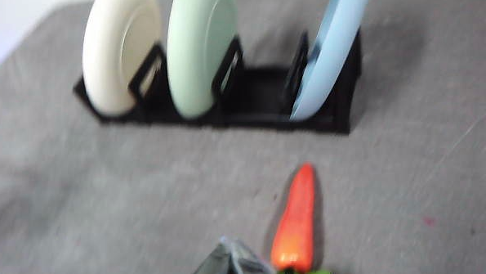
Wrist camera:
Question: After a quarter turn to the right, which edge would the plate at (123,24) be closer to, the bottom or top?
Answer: top

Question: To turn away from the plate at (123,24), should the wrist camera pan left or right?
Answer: right

